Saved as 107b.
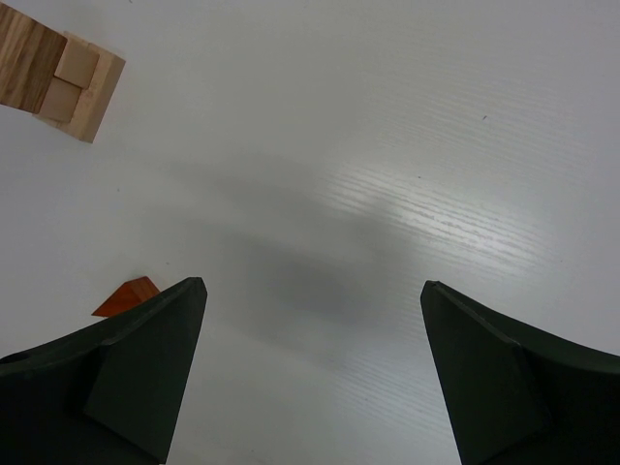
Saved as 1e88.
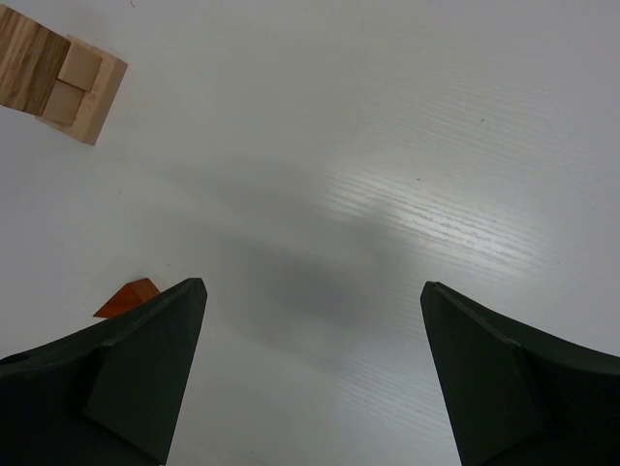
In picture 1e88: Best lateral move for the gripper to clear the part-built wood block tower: right.
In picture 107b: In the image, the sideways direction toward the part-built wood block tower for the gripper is left.
